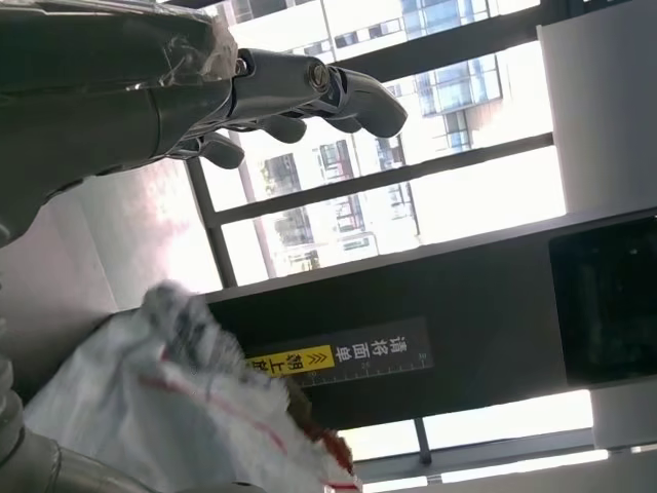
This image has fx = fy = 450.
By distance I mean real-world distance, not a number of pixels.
Length of the straight line joining the spot at (461,338) and the spot at (644,293)? Roughly 12 centimetres
Along the viewing direction, how far away is the spot at (644,293)? Roughly 31 centimetres
am i right that the spot at (644,297) is further from camera than the spot at (623,121) No
How far back from the lens is the spot at (461,338)? Roughly 33 centimetres
Is the spot at (509,299) more than 20 centimetres from where the picture was taken? Yes
How far into the scene is the spot at (597,35), counting from the camera? Roughly 195 centimetres
Compute the depth of the spot at (386,339) in camera coordinates. Roughly 33 centimetres
